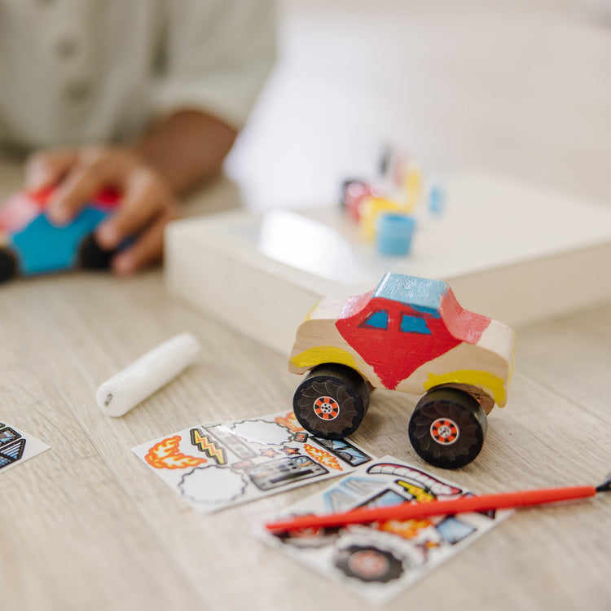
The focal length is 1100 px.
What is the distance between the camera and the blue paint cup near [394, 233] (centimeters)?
59.7
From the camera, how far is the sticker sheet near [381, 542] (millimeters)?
422
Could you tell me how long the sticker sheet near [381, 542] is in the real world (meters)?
0.094
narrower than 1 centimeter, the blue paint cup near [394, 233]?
nope
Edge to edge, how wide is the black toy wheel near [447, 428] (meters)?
0.033
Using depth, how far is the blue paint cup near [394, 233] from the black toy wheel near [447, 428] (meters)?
0.165
